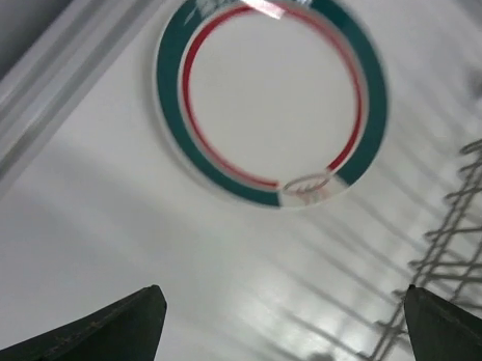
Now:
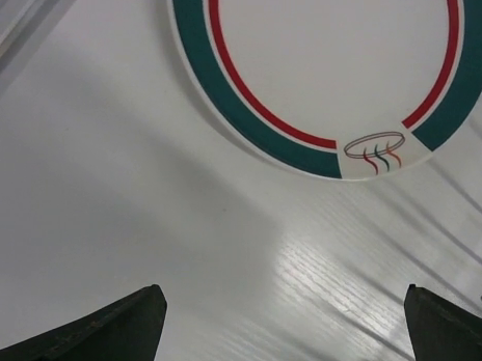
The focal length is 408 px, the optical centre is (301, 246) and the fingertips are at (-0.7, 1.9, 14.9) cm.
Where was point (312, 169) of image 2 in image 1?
[260, 202]
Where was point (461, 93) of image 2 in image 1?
[368, 145]
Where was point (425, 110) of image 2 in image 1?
[343, 158]
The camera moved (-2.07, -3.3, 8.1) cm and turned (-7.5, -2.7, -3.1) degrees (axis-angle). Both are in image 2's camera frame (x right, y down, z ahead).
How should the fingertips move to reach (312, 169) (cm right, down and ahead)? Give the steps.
Same point in image 1: (260, 202)
Lens distortion: small
Corrected for the turn = (260, 202) rotated by (7.5, 2.7, 3.1) degrees = (283, 145)
Shift in x = 283 - 312 = -29 px
Pixels from centre = 283 - 301 = -18 px
Depth = (focal length * move right - pixels from centre * move ahead) / shift = (408 * (-2.07) - (-18) * 8.1) / (-29) = (-844.56 - (-145.8)) / (-29) = -698.76 / (-29) = 24.1 cm
Right of the camera = (x - centre x) * depth / focal length = (312 - 301) * 24.1 / 408 = 0.6 cm
Down from the camera = (y - centre y) * depth / focal length = (169 - 246) * 24.1 / 408 = -4.5 cm
Offset = (right, down, depth) - fingertips = (0.6, -4.5, 24.1) - (-0.7, 1.9, 14.9) = (1.3, -6.4, 9.2) cm
Between the fingers? no
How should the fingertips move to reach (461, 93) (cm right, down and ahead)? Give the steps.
Same point in image 1: (368, 145)
Lens distortion: small
Corrected for the turn = (368, 145) rotated by (7.5, 2.7, 3.1) degrees = (398, 89)
Shift in x = 398 - 461 = -63 px
Pixels from centre = 398 - 301 = 97 px
Depth = (focal length * move right - pixels from centre * move ahead) / shift = (408 * (-2.07) - 97 * 8.1) / (-63) = (-844.56 - 785.7) / (-63) = -1630.26 / (-63) = 25.9 cm
Right of the camera ≈ 10.3 cm
Down from the camera ≈ -9.8 cm
Offset = (right, down, depth) - fingertips = (10.3, -9.8, 25.9) - (-0.7, 1.9, 14.9) = (11.0, -11.7, 11.0) cm
Between the fingers? no
